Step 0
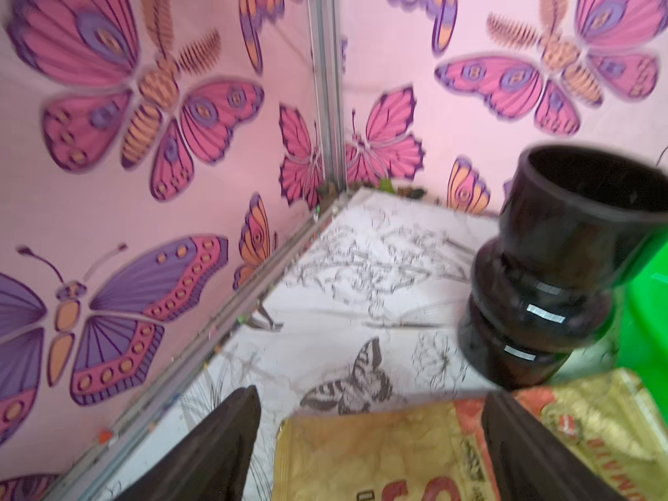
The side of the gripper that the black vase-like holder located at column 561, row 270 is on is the right.
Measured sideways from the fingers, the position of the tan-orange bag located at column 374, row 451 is 0.1 cm right.
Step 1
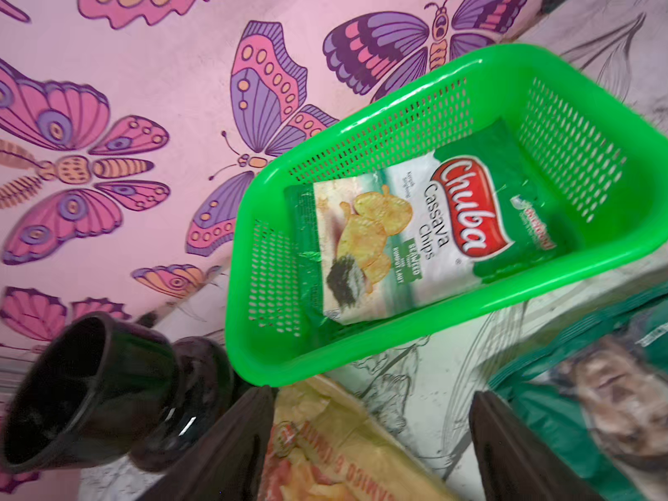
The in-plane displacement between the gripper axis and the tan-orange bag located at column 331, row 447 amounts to 3.7 cm left and 17.7 cm down.
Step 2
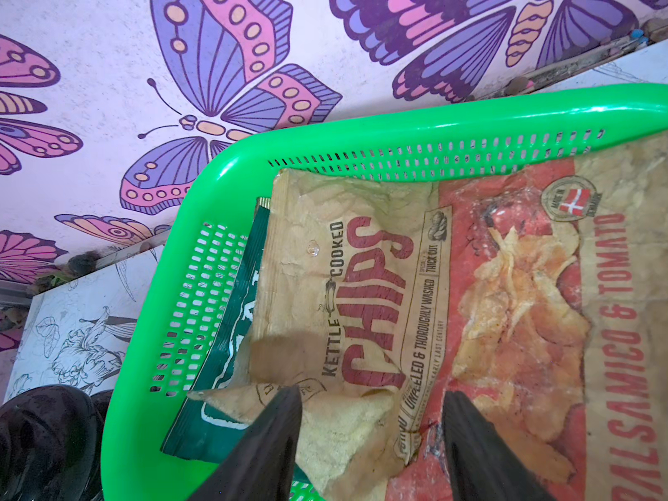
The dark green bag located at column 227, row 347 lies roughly 18.7 cm from the fingertips.
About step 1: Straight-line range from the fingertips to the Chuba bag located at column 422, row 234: 22.4 cm.
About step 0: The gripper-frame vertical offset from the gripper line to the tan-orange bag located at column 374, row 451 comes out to 12.8 cm down.
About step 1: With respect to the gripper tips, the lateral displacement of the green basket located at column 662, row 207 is 17.4 cm right.
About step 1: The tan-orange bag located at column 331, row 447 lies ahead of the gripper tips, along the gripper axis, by 8.5 cm.
